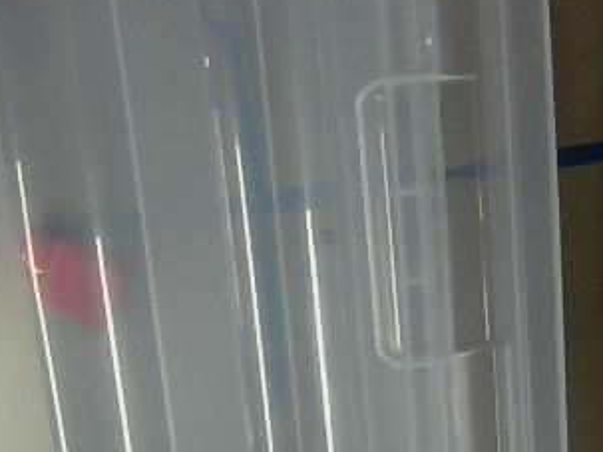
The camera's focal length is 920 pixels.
How much distance separates the camera from the spot at pixel (574, 423)? Roughly is fine.
19 inches.
For the spot at pixel (538, 164) and the spot at pixel (570, 120), which is farther from the camera?
The spot at pixel (570, 120).
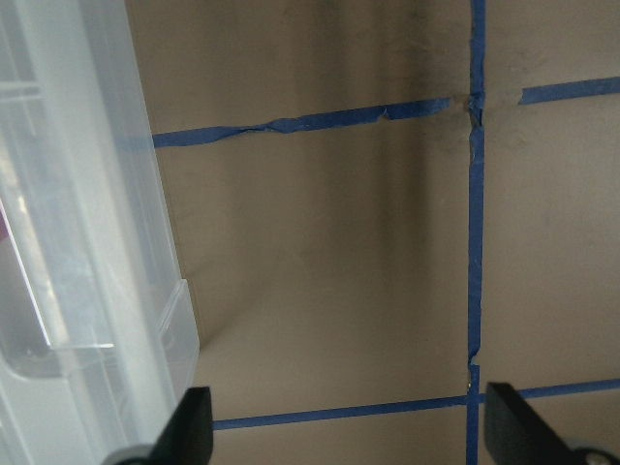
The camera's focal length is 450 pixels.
How much distance separates the camera from the spot at pixel (221, 37)? Roughly is fine.
11 inches.
For the spot at pixel (264, 197) and the spot at pixel (300, 395), which is farther from the camera?
The spot at pixel (300, 395).
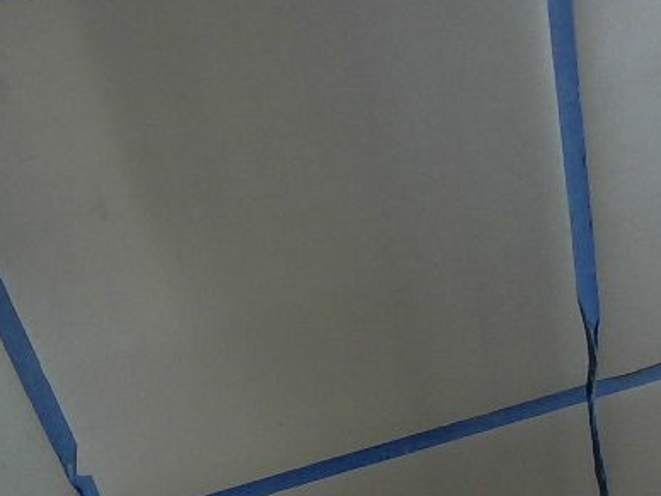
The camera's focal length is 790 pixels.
How much distance separates the camera from the spot at pixel (467, 343)? Roughly is fine.
14 inches.
For the spot at pixel (97, 195) and the spot at pixel (455, 459), which is farther from the camera?
The spot at pixel (455, 459).
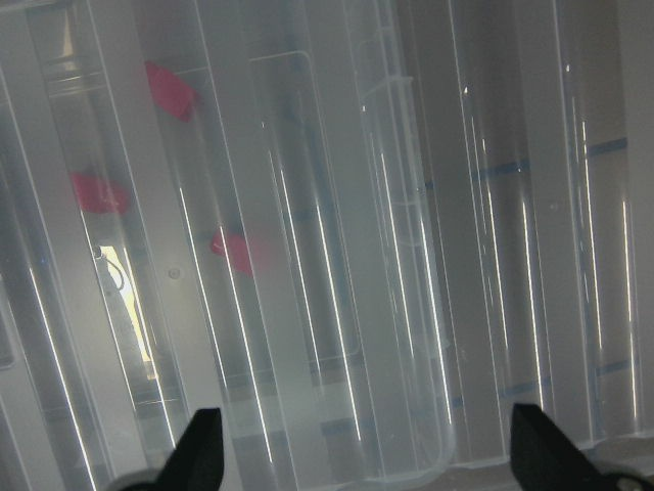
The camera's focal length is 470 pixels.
How much distance separates the camera from the spot at pixel (496, 337)? Roughly is fine.
20 inches.
For the spot at pixel (633, 242) and the spot at pixel (562, 465), which is farther from the camera?
The spot at pixel (633, 242).
